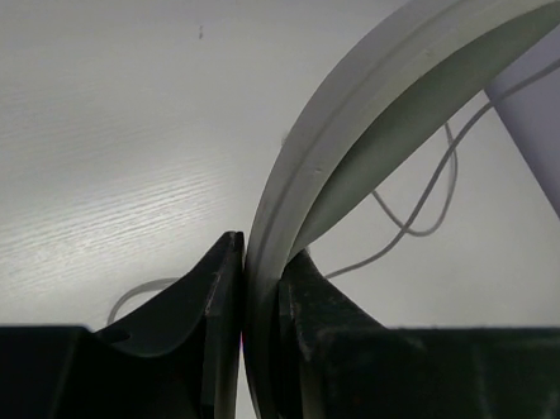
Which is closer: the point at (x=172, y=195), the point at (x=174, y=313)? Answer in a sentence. It looks like the point at (x=174, y=313) is nearer.
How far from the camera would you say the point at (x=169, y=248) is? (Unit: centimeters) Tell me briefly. Close to 42.2 centimetres.
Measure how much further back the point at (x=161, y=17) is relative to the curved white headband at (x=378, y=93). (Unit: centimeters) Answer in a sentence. It's 41.2 centimetres farther away.
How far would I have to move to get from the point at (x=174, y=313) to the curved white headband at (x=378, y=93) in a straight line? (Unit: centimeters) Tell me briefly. Approximately 5.6 centimetres.
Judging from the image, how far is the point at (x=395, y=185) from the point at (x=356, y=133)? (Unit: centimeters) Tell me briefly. Roughly 50.3 centimetres.
